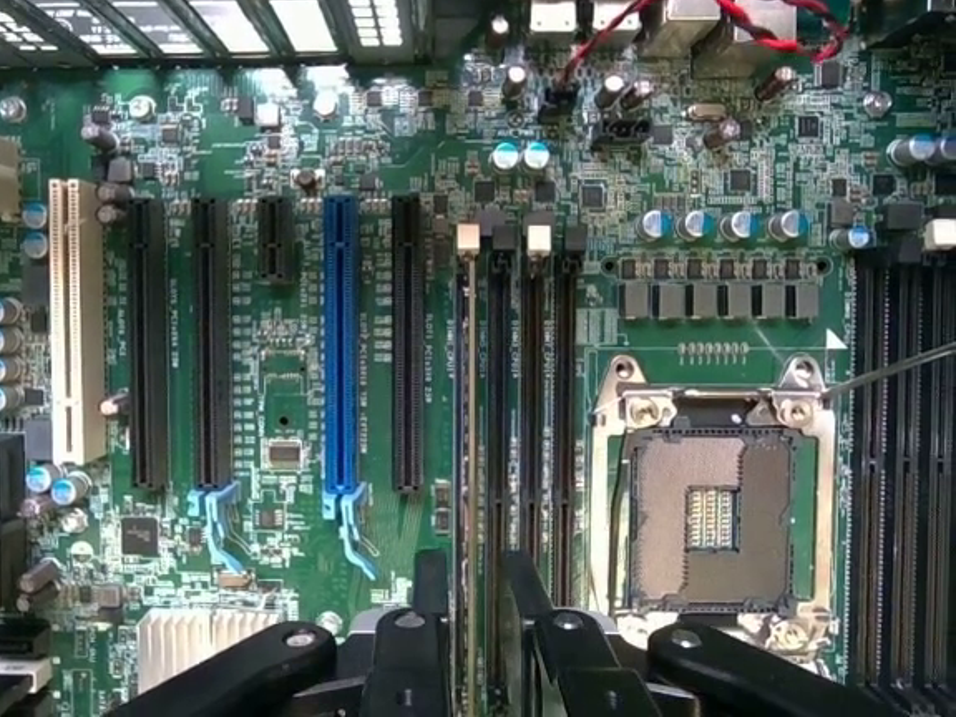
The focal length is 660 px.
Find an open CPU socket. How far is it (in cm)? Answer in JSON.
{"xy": [717, 517], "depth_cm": 20.5}
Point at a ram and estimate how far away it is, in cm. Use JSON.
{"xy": [470, 419], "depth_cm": 20.6}
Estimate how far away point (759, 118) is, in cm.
20.3
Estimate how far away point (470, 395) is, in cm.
20.6
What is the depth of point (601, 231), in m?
0.205
